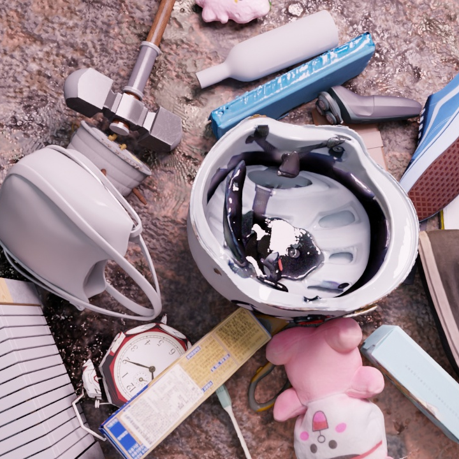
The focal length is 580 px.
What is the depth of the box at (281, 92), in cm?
76.6
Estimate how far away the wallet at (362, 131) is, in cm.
80.2
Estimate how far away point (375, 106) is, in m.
0.764
